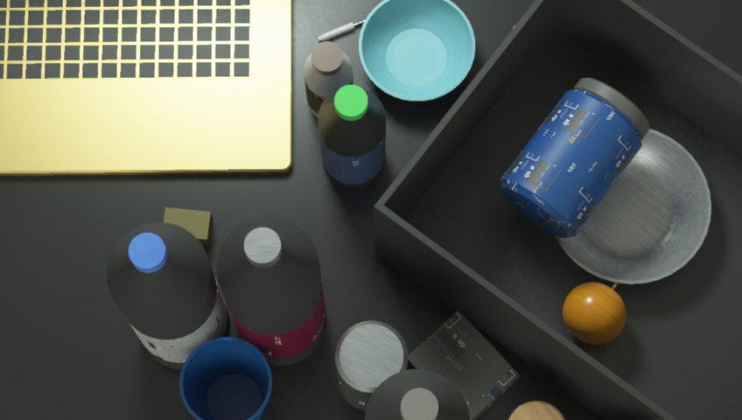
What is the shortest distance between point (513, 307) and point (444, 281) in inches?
4.34

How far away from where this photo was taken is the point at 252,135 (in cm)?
182.9

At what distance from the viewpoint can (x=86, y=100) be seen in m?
1.84

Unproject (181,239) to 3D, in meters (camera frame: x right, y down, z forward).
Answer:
(-0.160, 0.025, 1.551)

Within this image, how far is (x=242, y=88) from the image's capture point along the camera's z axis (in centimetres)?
184.1

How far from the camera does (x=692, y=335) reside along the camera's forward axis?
70.26 inches

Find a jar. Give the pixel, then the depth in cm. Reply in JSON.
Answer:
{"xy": [575, 157], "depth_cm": 170.1}

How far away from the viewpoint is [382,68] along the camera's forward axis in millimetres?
1850

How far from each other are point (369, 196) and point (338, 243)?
0.06 m

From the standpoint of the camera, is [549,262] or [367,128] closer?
[367,128]

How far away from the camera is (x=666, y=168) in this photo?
1.81 m

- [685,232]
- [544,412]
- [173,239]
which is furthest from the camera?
[685,232]

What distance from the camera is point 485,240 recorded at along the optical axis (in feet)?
5.94

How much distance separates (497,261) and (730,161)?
0.26 metres

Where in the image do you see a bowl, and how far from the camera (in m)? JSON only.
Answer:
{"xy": [646, 217], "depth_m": 1.811}

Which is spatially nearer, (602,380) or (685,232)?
(602,380)

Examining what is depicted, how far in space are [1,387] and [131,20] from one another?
1.278 ft

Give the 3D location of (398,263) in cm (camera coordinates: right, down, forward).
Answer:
(2.7, 5.2, 178.6)

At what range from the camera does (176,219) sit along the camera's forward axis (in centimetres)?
178.8
